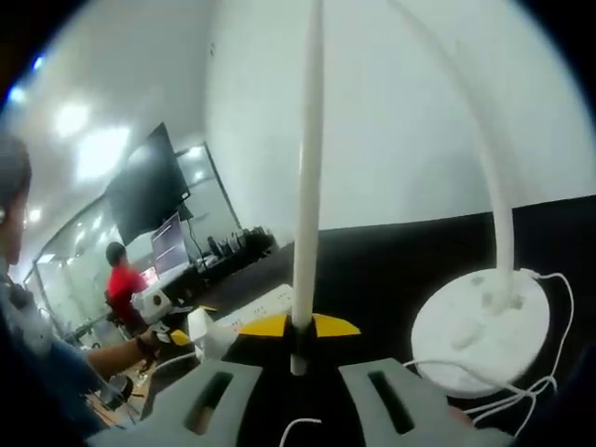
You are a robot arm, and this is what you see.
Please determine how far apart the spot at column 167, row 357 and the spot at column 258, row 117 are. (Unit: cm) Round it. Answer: 105 centimeters
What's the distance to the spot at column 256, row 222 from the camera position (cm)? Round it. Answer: 184 centimeters
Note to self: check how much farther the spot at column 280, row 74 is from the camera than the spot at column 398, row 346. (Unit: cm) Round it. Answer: 45 centimeters
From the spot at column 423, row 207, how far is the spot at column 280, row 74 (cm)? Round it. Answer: 69 centimeters
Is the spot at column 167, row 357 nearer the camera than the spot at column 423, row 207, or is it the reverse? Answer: The spot at column 167, row 357
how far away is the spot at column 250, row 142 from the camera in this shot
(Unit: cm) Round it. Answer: 113 centimeters
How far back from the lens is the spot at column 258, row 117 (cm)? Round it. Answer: 90 centimeters
